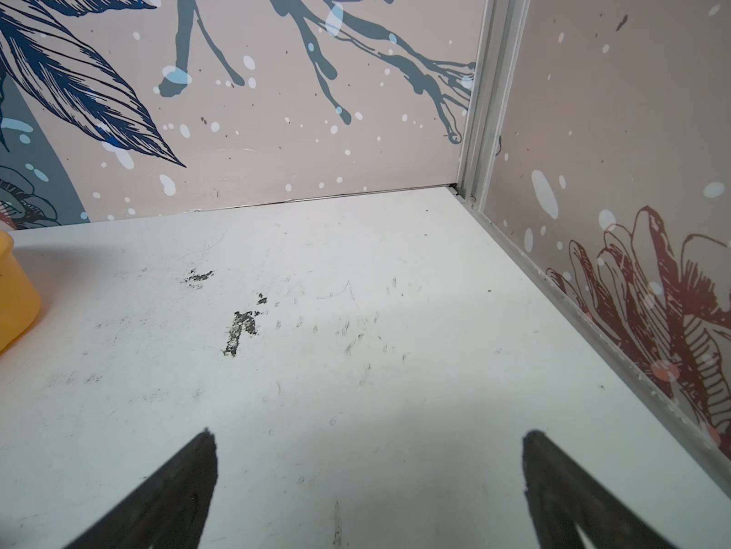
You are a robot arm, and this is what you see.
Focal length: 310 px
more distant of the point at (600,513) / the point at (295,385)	the point at (295,385)
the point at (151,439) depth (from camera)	198 mm
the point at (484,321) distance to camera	272 mm
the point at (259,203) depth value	473 mm
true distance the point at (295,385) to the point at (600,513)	193 mm
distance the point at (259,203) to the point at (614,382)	462 mm
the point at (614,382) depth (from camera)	226 mm
